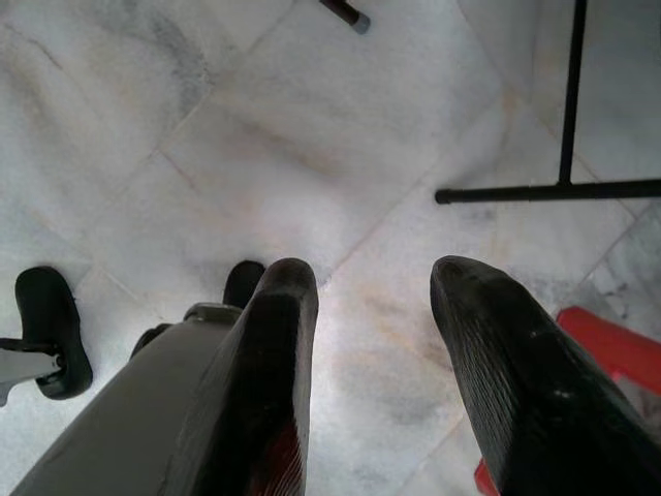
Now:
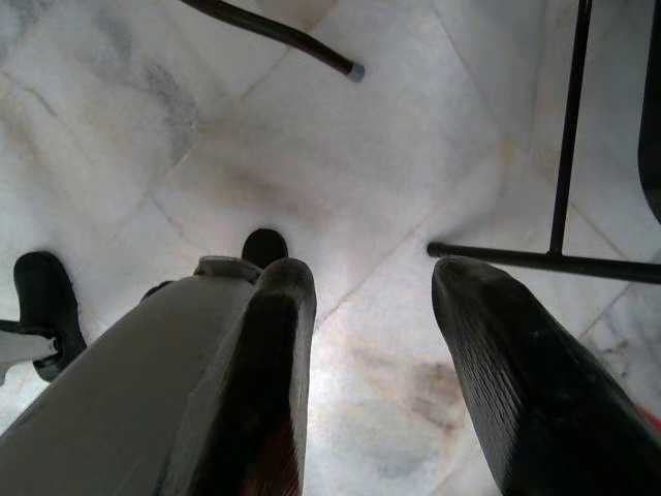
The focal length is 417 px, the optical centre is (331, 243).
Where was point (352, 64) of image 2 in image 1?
[358, 14]
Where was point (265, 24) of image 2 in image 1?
out of view
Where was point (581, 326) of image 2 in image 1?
[583, 270]
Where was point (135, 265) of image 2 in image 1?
[147, 218]
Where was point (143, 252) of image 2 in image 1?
[154, 205]
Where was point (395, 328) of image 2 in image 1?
[405, 276]
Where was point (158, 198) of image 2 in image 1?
[168, 151]
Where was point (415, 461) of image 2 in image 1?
[428, 407]
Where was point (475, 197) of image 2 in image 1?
[480, 147]
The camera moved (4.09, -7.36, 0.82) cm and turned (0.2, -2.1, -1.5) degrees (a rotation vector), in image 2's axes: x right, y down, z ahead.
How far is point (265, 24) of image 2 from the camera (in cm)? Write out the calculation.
Same point in image 1: out of view, so can't triangulate
Depth by eye ≈ 50.2 cm
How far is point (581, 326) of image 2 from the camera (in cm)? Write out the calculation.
Same point in image 1: (583, 270)
Lens distortion: small
With the camera's turn undone = (583, 270) rotated by (-0.2, 2.1, 1.5) degrees = (604, 279)
Disparity in y = 279 - 326 = -47 px
Pixels from centre = 279 - 243 = 36 px
Depth = (focal length × move down - pixels from centre × move ahead) / disparity = (417 × (-7.36) - 36 × 0.82) / (-47) = (-3069.12 - 29.52) / (-47) = -3098.64 / (-47) = 65.9 cm
